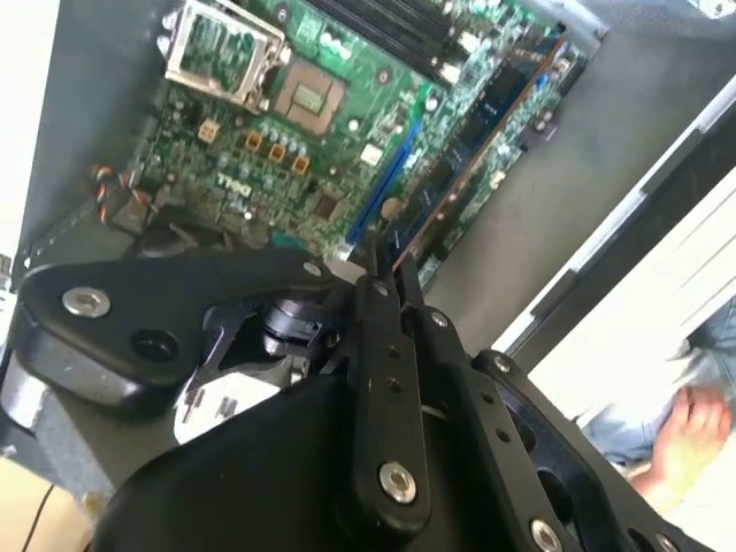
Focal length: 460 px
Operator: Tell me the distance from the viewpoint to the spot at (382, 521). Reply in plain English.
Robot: Close to 2.2 in.
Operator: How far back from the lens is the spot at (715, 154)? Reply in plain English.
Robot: Depth: 7.4 in.
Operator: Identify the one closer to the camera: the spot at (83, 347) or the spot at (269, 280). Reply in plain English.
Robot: The spot at (83, 347) is nearer the lens.
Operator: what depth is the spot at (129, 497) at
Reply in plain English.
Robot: Its depth is about 2.1 in.
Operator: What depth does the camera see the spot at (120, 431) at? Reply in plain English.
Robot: Somewhere near 2.5 in.
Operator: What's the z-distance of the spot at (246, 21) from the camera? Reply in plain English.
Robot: Estimated at 11.2 in.
